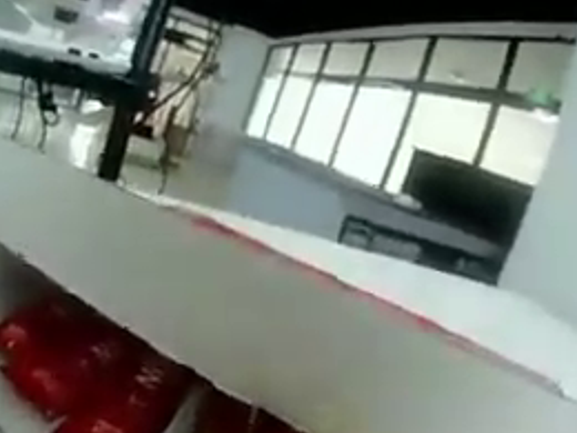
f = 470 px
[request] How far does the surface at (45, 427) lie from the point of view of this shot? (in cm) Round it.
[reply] 12 centimeters
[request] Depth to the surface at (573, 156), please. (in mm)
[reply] 2154 millimeters
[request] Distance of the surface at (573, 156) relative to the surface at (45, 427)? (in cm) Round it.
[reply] 262 centimeters
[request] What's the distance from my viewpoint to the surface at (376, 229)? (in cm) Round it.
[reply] 201 centimeters
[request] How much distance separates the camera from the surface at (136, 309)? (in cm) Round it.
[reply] 11 centimeters
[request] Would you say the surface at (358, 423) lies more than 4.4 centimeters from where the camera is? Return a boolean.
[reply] true
